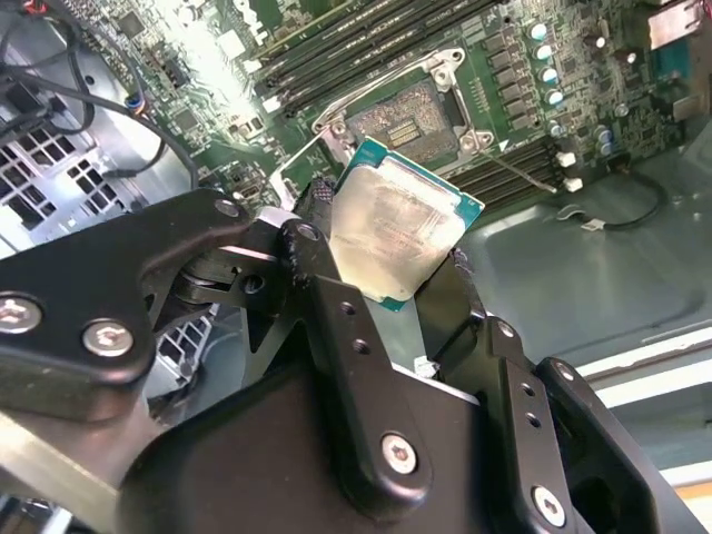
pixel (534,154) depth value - 11.4 in.
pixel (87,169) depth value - 12.0 in.
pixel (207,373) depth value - 14.1 in.
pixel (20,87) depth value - 9.0 in.
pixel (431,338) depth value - 5.4 in.
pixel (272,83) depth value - 10.1 in.
